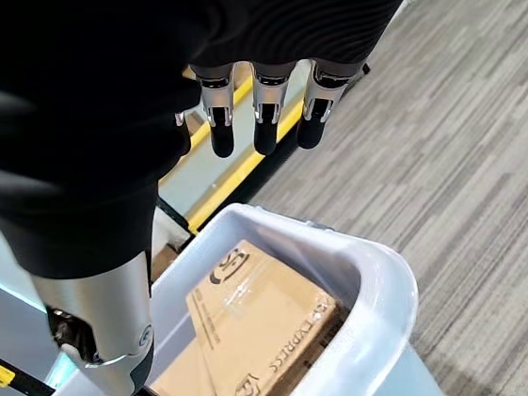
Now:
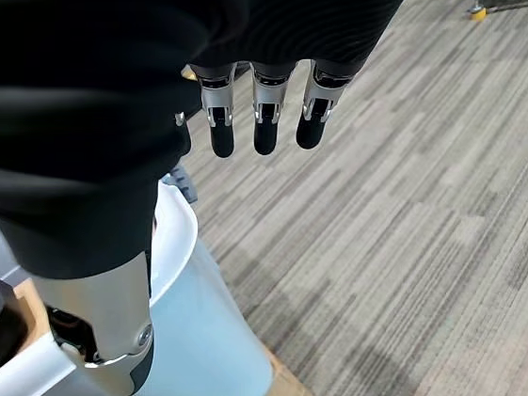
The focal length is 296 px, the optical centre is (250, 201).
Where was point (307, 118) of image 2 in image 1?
on the gripper
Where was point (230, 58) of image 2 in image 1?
on the gripper
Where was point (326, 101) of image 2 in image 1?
on the gripper
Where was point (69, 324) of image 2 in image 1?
on the gripper
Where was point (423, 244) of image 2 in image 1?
out of view
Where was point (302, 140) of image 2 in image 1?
on the gripper
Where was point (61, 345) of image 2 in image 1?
on the gripper
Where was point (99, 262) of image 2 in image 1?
on the gripper
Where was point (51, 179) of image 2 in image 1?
on the gripper
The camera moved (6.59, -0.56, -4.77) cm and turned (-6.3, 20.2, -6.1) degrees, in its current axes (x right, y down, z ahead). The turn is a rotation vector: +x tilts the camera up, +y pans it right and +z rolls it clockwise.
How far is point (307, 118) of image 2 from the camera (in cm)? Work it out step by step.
Match in image 1: it moves with the camera, so can't triangulate
Estimated depth: about 16.9 cm
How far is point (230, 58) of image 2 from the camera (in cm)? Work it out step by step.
Match in image 1: it moves with the camera, so can't triangulate
Estimated depth: about 9.4 cm
